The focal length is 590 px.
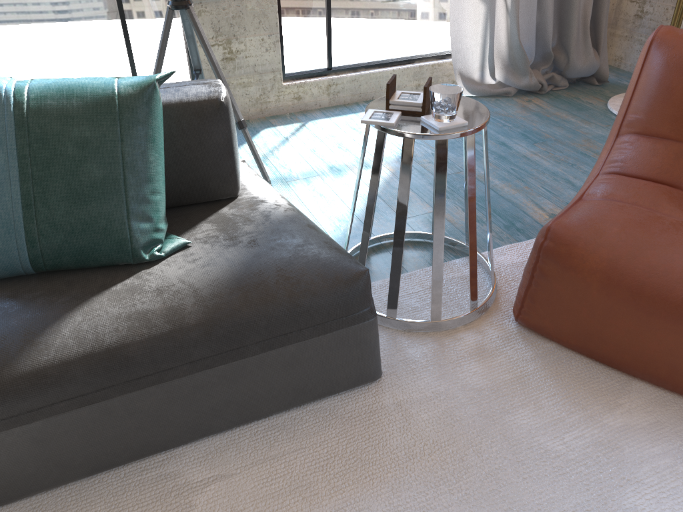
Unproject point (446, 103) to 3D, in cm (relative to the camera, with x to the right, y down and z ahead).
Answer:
(28, -40, 156)

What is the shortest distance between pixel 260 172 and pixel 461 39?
5.47 feet

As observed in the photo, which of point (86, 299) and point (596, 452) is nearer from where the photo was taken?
point (86, 299)

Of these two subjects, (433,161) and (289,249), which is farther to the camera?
(433,161)

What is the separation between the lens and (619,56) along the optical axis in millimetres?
4048

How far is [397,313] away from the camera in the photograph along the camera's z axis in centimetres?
190

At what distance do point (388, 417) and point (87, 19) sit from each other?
2.44 meters

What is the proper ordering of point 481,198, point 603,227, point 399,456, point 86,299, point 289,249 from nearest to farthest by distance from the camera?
point 86,299
point 399,456
point 289,249
point 603,227
point 481,198

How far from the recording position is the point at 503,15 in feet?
11.3

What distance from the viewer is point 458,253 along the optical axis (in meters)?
2.19

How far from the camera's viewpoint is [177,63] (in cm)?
312

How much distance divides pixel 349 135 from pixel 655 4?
2216 millimetres

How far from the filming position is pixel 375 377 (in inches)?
64.3

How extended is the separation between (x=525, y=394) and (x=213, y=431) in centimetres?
83

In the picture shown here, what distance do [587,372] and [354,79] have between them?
2368 millimetres

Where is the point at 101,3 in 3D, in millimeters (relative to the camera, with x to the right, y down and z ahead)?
(-1155, -1212, 2840)

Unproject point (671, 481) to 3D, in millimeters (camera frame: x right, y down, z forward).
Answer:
(760, 520, 1362)

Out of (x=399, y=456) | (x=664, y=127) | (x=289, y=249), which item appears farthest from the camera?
(x=664, y=127)

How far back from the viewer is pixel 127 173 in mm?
1418

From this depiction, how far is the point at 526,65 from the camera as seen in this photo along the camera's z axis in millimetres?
3487

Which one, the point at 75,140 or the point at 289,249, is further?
the point at 289,249

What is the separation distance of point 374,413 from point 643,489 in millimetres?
647

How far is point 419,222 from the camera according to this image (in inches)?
93.8
